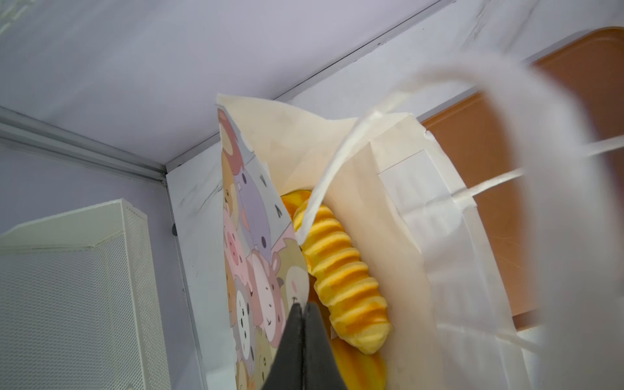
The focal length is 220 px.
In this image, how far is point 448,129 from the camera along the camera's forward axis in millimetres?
321

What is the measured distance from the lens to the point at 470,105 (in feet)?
1.046

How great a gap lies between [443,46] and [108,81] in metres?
0.501

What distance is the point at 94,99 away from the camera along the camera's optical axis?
319mm

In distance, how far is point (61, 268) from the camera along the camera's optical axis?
27.1 cm

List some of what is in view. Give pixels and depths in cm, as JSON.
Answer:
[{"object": "fake bread", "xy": [344, 280], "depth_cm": 20.0}]

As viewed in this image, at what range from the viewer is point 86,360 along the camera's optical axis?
26.1cm

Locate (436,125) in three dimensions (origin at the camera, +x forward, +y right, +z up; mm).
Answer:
(327, 196, 92)

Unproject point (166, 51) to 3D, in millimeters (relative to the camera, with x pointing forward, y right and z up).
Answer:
(298, -189, 178)

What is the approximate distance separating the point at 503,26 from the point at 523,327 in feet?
1.284

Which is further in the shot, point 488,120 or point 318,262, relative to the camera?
point 488,120

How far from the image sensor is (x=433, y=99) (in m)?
0.339

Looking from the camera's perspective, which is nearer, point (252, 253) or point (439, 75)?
point (252, 253)

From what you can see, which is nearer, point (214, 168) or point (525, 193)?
point (525, 193)

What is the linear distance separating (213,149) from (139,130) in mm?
124

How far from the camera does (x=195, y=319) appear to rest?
39.8 cm

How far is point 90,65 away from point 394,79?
43.1 cm

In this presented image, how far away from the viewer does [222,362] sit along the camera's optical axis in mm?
369
